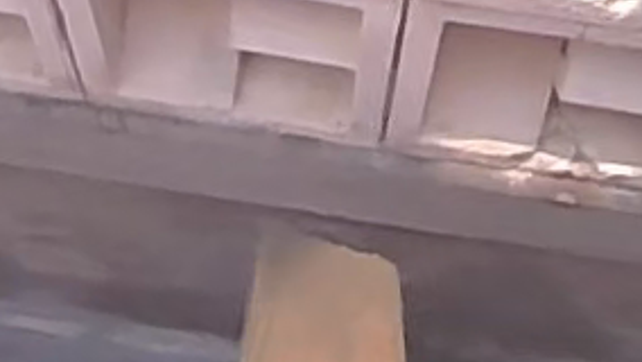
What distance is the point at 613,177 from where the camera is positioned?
827mm

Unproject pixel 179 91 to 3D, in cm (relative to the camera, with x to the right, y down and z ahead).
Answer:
(-9.2, -5.8, 83.0)

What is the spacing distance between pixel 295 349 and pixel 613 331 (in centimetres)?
61.2

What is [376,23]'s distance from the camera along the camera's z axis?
0.707 meters

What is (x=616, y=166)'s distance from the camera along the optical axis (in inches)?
32.43

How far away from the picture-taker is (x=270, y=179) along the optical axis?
89.3cm

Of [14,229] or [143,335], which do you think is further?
[143,335]

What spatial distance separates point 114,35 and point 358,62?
0.164m

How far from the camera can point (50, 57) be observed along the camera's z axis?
2.598 feet

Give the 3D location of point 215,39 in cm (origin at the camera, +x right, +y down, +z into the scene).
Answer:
(-6.6, -8.8, 80.0)

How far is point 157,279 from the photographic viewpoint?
1.194 meters

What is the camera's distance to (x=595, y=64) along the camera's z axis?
2.488 ft

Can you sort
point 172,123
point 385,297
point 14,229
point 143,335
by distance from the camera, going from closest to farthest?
point 385,297
point 172,123
point 14,229
point 143,335

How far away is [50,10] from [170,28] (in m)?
0.082

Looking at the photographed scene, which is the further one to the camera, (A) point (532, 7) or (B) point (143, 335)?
(B) point (143, 335)

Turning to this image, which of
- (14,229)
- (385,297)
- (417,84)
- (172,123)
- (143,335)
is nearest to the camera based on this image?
(385,297)

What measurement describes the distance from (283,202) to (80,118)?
0.157 m

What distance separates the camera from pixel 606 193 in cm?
83.6

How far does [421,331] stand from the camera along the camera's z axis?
1178 millimetres

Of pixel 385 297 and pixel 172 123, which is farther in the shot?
pixel 172 123

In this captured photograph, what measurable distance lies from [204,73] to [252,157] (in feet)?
0.260

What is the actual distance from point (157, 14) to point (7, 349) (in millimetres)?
766

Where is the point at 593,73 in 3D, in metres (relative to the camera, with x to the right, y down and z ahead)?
(0.161, -0.063, 0.761)
